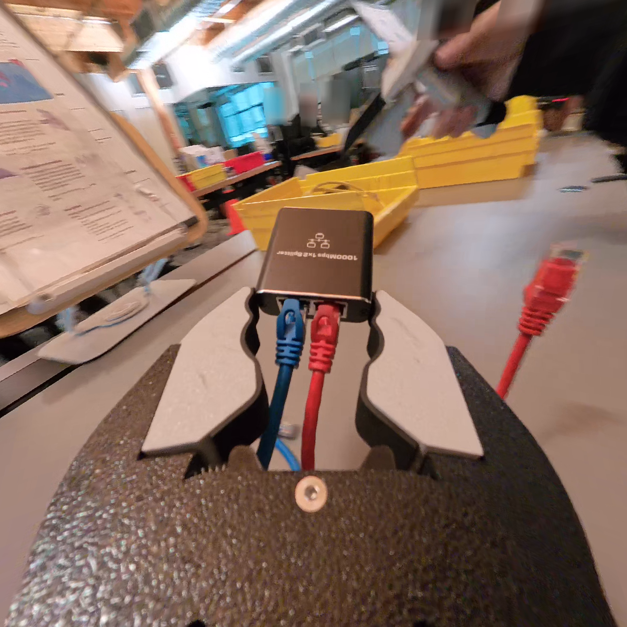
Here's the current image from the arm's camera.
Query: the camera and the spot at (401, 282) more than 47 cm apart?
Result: No.
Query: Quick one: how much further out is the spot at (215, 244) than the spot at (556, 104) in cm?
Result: 280.6 cm.
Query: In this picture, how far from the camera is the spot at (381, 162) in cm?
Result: 51.3 cm.
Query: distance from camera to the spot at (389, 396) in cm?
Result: 7.2 cm.
